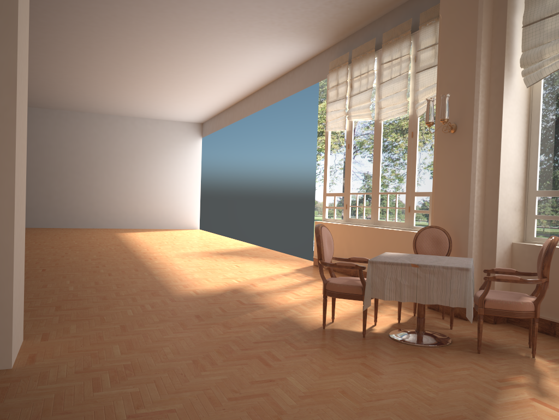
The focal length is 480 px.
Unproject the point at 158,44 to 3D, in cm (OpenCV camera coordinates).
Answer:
(-226, -321, 905)

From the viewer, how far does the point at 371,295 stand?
3913mm

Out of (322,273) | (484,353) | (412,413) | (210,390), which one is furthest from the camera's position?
(322,273)

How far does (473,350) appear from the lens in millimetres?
3821

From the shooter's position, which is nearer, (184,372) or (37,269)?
(184,372)

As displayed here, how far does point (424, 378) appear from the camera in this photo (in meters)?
3.17

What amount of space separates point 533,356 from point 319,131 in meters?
11.9

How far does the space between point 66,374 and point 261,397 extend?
1.25 metres

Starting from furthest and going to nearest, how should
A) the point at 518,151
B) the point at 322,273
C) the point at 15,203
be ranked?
1. the point at 518,151
2. the point at 322,273
3. the point at 15,203

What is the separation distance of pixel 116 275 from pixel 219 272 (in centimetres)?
153

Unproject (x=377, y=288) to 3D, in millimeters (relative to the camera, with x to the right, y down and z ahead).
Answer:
(786, 581, 3883)

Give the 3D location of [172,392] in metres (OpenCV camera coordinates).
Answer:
(-0.62, 1.02, 2.80)

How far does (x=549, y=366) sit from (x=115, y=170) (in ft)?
52.3

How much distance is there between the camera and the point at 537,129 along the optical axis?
470cm

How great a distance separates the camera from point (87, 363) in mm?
3243

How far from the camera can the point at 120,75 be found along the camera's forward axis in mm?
11451

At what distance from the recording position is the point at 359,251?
737 centimetres

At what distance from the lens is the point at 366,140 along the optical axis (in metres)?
7.56

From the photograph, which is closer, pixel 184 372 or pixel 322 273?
pixel 184 372

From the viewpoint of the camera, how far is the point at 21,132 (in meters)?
3.33

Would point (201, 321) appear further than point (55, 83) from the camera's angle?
No

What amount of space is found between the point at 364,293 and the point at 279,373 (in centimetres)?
123

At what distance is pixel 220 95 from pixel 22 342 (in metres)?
10.6
